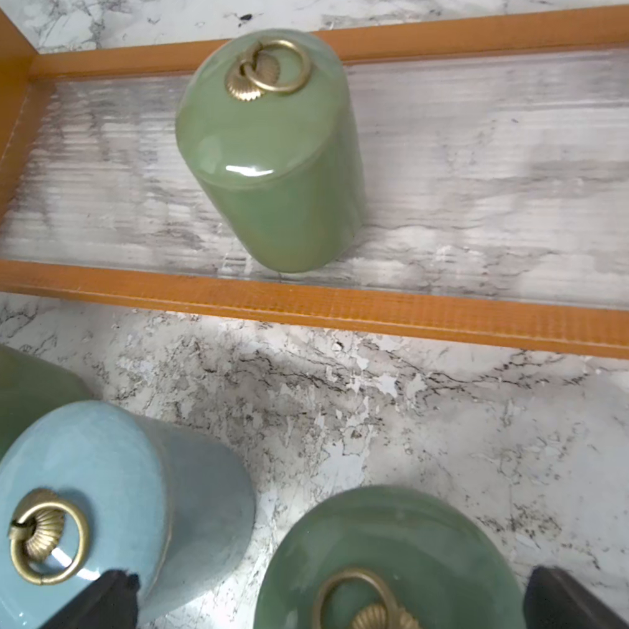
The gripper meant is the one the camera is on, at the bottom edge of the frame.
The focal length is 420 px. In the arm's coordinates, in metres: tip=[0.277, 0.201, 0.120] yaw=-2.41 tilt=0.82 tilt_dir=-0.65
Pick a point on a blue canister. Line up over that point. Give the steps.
Blue canister: pixel (116, 490)
Spot straight below the gripper: (336, 587)
Error right in the image ≈ -0.073 m
Error up in the image ≈ 0.024 m
Image right, in the arm's axes = (cos(yaw), sin(yaw)) = (cos(-2.41), sin(-2.41)) = (-0.744, -0.668)
Image up, in the arm's axes = (-sin(yaw), cos(yaw)) = (0.668, -0.744)
Move = error right × image right + error up × image up = -0.073 × (-0.744, -0.668) + 0.024 × (0.668, -0.744) = (0.070, 0.031) m
Goal = tip + move = (0.277, 0.201) + (0.070, 0.031) = (0.347, 0.232) m
Distance to move = √(0.070² + 0.031²) = 0.077 m
Lined up already (within 0.02 m)? 0.077 ≥ 0.02, so no
